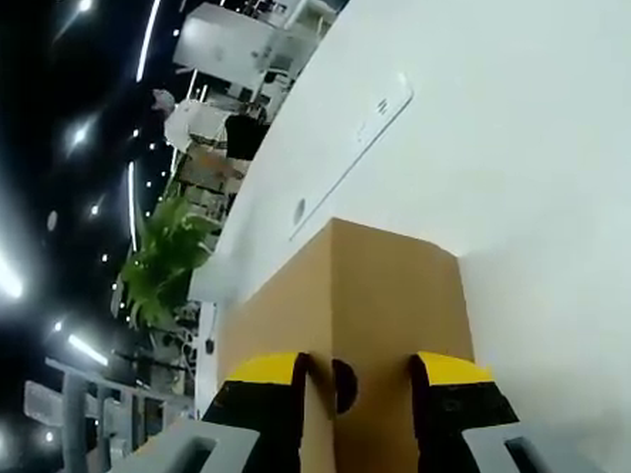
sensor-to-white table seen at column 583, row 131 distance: 10.2 cm
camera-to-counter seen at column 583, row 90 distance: 10.0 cm
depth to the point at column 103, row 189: 432.6 cm
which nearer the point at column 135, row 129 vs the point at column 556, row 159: the point at column 556, row 159
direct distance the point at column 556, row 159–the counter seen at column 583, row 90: 4.8 cm
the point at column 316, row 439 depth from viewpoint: 9.3 cm
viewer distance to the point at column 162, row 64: 433.0 cm
